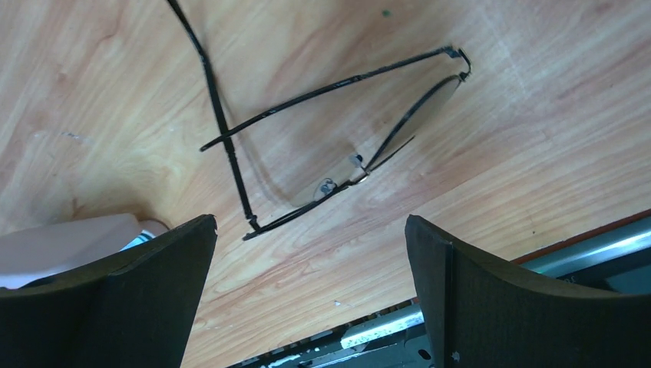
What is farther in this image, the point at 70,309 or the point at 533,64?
the point at 533,64

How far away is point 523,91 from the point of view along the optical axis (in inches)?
5.93

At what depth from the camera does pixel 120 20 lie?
7.44 inches

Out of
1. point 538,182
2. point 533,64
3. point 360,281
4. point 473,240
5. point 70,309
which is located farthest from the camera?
point 360,281

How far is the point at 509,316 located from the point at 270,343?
0.259 metres

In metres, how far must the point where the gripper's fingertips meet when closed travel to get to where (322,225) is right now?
0.067

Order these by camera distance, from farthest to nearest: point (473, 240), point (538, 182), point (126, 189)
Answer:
point (126, 189) → point (473, 240) → point (538, 182)

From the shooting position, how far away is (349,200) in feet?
0.659

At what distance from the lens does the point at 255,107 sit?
0.190 metres

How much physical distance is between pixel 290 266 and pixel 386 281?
0.068 meters

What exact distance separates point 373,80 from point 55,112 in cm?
22.7

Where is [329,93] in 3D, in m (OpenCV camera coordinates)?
(0.004, -0.047, 0.175)

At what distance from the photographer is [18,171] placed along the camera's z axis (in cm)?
27.4

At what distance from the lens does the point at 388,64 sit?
0.161m

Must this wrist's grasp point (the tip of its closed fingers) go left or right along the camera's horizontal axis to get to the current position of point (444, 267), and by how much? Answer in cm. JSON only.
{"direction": "right", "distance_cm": 4.5}

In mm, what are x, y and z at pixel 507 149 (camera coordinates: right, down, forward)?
(92, -16, 163)

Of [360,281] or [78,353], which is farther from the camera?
[360,281]

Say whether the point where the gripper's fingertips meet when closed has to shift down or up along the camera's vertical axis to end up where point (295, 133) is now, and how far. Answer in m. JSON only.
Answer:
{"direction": "up", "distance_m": 0.048}

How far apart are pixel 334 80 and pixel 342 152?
4.0 cm

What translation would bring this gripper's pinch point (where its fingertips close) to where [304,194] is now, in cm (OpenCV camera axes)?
(-0.5, -1.2, 5.9)

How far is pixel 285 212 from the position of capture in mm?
218

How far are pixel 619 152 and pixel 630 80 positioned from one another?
0.107 ft

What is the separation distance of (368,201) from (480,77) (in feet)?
0.289

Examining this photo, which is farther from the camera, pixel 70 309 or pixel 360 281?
pixel 360 281

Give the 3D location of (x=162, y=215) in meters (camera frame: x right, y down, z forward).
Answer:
(-0.123, 0.026, 0.251)

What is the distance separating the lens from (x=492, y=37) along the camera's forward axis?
145 millimetres

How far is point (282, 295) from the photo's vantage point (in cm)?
25.5
